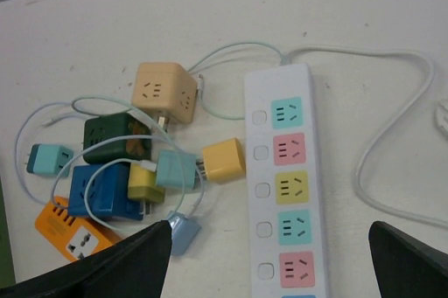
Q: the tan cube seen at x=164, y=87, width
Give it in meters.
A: 0.072 m
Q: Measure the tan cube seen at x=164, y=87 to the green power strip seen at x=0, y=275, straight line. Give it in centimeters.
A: 31.4 cm or so.
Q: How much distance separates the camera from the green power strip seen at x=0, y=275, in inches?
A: It's 16.8 in away.
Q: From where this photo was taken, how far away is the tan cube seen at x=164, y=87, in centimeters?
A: The camera is 38.9 cm from the tan cube seen at x=164, y=87.
